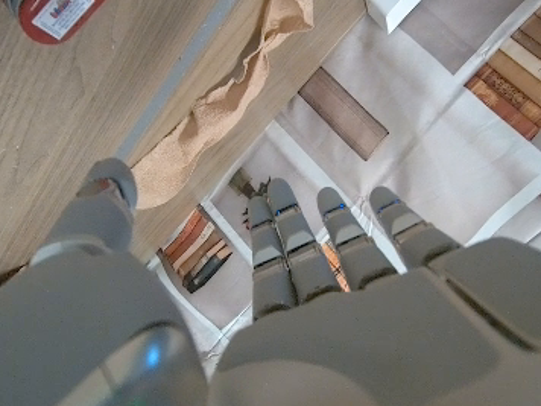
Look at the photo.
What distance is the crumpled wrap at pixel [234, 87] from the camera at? 36.8 cm.
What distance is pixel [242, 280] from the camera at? 62.1 cm.
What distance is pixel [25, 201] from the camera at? 30.5 cm.
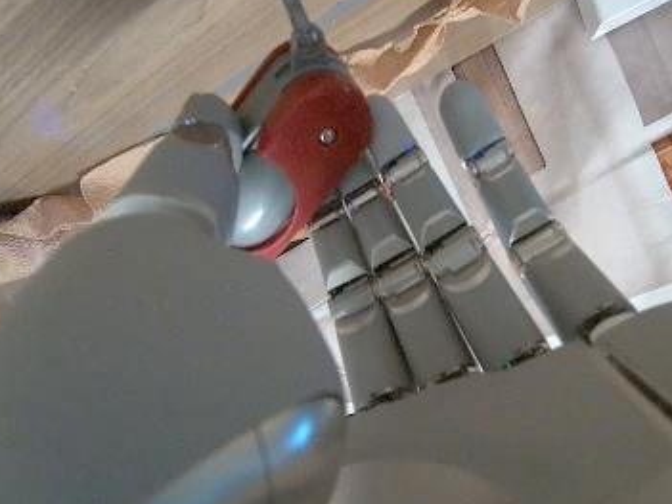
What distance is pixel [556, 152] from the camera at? 46.3 cm.
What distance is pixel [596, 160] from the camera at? 44.5 cm.
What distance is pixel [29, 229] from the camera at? 37.1 cm.
